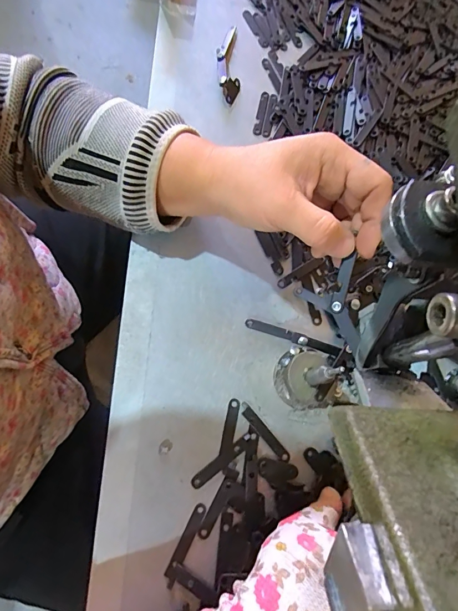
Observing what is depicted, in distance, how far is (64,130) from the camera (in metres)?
0.286

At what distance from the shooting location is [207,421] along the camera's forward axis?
0.948 ft

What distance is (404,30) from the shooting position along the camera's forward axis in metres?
0.409

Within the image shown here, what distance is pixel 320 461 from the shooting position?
287mm

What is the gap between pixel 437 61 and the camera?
0.396 metres

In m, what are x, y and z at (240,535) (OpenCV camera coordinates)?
(0.009, 0.164, 0.270)

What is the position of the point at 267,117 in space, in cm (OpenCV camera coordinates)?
(3.8, -18.5, 37.3)

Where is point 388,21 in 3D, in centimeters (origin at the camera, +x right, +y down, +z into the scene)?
(17.2, -30.6, 40.8)

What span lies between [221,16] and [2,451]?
454 mm

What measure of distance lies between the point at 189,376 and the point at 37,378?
12.8cm

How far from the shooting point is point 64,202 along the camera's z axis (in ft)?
1.056

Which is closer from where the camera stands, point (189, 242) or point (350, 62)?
point (189, 242)

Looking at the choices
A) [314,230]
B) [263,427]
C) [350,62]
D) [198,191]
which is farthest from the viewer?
[350,62]

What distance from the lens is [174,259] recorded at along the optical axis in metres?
0.323

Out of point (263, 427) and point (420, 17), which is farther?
point (420, 17)

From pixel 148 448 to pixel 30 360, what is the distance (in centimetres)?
11.4

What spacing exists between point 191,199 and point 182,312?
92 millimetres

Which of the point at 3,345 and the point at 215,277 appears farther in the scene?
the point at 215,277

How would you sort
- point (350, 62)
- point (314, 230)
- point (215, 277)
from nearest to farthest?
1. point (314, 230)
2. point (215, 277)
3. point (350, 62)

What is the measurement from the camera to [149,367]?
0.976ft

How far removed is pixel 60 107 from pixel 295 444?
1.034 feet

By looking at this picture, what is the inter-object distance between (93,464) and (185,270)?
0.885 ft

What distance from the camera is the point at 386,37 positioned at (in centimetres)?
40.4
